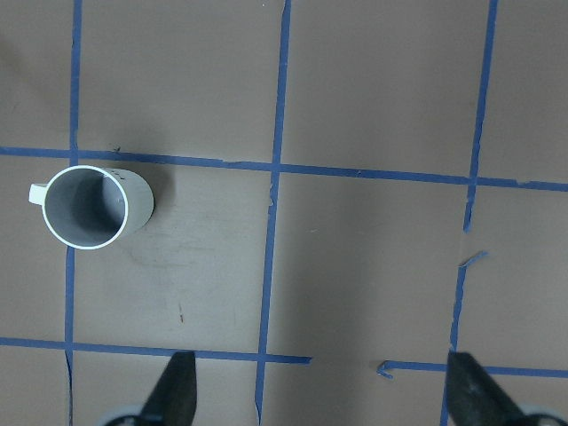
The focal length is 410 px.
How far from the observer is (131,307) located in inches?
19.74

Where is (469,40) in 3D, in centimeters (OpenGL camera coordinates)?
(21.3, 20.3, -47.9)

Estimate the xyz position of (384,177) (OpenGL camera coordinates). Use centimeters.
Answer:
(11.7, 4.5, -49.2)

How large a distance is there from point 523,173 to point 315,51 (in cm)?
28.8

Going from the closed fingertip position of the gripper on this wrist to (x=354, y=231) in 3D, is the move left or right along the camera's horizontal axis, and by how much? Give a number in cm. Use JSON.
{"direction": "right", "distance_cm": 7.0}

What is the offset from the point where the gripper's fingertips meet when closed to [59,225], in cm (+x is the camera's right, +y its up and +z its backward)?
(-23.7, 4.6, -24.8)

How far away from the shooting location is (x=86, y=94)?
18.73 inches

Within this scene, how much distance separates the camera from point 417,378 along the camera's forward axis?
1.698 ft

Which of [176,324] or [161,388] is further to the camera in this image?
[176,324]

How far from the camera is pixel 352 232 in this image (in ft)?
1.633

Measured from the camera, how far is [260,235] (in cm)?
49.6

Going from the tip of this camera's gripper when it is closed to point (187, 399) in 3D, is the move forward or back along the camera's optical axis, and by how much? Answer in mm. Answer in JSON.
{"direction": "back", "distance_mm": 26}

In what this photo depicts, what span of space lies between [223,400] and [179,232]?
8.62 inches

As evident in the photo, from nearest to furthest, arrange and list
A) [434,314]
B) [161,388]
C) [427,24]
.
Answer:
[161,388]
[427,24]
[434,314]

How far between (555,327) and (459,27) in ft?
1.264

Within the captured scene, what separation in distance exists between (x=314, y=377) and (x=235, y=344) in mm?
107

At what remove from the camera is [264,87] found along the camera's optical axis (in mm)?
479

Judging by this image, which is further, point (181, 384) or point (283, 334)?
point (283, 334)

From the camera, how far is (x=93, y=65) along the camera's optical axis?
473 millimetres

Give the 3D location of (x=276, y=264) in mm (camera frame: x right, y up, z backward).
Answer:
(-12, -60, -500)

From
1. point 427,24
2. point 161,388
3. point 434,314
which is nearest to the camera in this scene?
point 161,388

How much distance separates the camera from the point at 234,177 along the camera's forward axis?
0.489m

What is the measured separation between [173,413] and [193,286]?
39.3 cm

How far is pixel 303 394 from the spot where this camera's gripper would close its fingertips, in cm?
39.4

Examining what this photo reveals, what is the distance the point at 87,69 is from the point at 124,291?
264 millimetres

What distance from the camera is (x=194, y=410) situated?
0.146 m

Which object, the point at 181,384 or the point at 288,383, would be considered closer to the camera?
the point at 181,384
